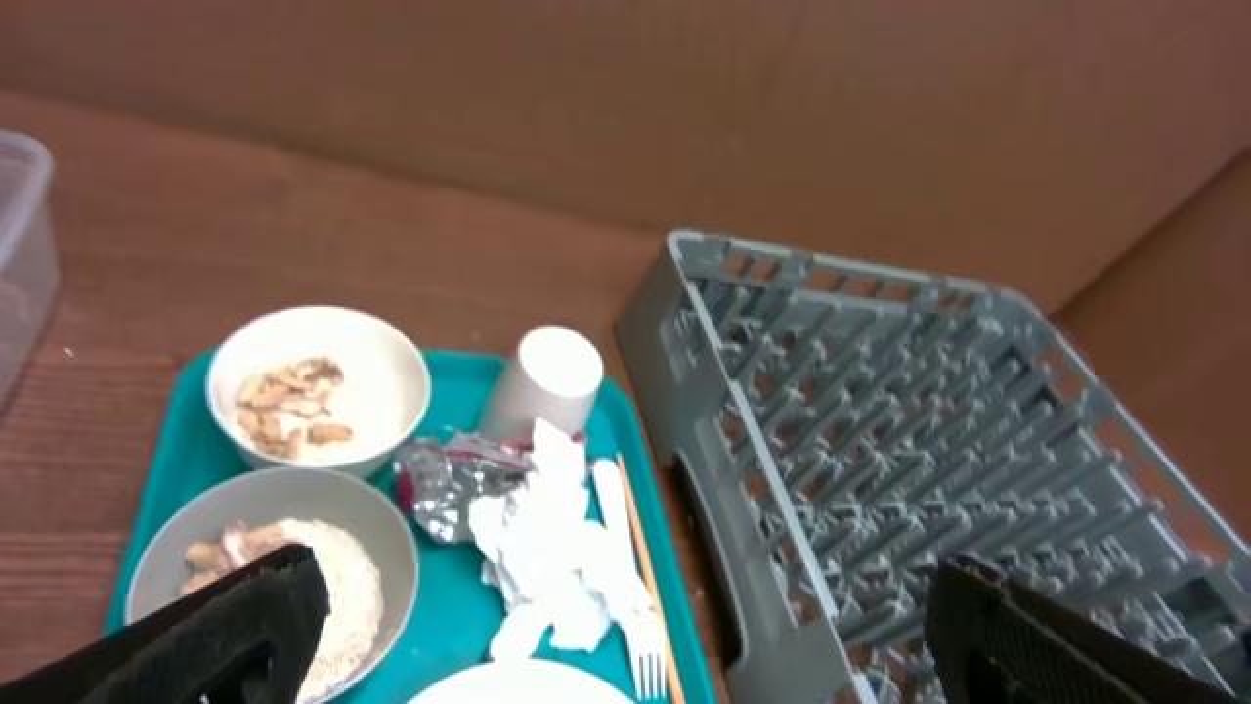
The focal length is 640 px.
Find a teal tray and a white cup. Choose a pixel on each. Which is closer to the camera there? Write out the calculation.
Teal tray: pixel (440, 646), depth: about 34.5 cm
White cup: pixel (554, 372), depth: about 40.0 cm
Compare the depths: 34.5 < 40.0
Answer: teal tray
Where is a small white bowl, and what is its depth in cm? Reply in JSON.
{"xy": [288, 335], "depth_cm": 40.1}
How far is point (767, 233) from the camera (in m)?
0.756
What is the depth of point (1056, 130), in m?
0.720
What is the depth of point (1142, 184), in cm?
81.5
